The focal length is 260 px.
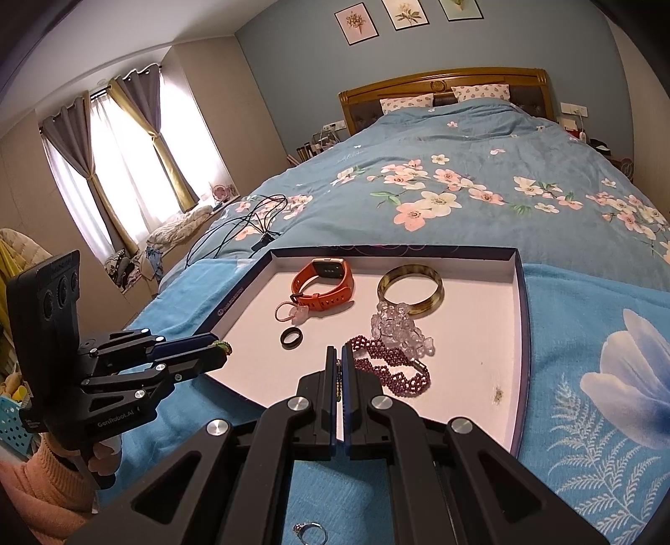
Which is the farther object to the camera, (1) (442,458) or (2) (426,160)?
(2) (426,160)

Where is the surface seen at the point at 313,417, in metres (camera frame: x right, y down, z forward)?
(-0.007, 0.041, 0.075)

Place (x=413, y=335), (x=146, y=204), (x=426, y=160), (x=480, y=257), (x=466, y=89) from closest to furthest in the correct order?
(x=413, y=335)
(x=480, y=257)
(x=426, y=160)
(x=466, y=89)
(x=146, y=204)

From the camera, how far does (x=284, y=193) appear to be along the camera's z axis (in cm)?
104.5

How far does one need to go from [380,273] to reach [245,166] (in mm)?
2563

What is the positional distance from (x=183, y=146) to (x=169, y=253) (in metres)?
1.133

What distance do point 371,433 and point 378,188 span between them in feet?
1.843

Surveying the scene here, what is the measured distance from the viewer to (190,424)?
0.635ft

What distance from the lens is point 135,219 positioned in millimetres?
1785

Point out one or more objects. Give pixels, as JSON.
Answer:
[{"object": "purple beaded bracelet", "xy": [394, 368]}]

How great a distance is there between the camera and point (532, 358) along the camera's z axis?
141 mm

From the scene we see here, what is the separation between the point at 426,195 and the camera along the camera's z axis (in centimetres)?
48.7

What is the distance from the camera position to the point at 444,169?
64.2 cm

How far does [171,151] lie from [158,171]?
0.753 feet

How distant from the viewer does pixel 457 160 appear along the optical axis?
68.6 centimetres

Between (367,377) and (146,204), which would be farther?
(146,204)

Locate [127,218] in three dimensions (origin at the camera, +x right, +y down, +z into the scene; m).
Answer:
(-1.920, -0.660, 1.716)

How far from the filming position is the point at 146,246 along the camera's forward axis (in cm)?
179.8
